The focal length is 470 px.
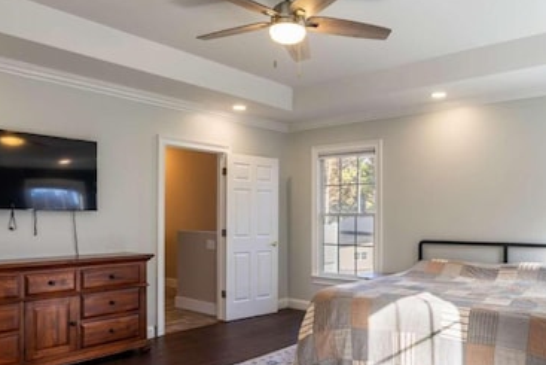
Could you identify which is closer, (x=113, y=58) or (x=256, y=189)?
(x=113, y=58)

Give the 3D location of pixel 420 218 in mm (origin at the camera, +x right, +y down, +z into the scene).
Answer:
(1642, 397, 5102)

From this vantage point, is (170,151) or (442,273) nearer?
(442,273)

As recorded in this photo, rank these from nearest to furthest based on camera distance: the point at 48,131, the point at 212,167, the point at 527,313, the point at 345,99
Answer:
the point at 527,313 → the point at 48,131 → the point at 345,99 → the point at 212,167

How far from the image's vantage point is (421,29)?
3.69m

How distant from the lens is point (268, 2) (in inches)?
134

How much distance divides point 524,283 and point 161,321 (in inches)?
139

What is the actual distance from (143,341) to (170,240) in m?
3.61

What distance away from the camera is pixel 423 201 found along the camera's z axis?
509cm

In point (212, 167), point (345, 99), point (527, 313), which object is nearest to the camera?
point (527, 313)

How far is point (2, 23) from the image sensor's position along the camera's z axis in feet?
11.4

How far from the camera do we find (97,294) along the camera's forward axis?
161 inches

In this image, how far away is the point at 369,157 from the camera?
18.7 ft

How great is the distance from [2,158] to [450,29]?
142 inches

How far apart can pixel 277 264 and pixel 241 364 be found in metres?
2.33

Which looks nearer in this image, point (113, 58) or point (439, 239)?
point (113, 58)

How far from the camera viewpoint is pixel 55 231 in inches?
171

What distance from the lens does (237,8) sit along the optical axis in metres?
3.49

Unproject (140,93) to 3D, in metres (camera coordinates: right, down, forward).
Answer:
(-1.27, -0.86, 4.91)

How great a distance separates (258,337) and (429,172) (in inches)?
99.5

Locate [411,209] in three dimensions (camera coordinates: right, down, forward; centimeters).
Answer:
(156, 30, 518)

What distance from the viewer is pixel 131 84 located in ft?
15.2

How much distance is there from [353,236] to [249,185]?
1421mm
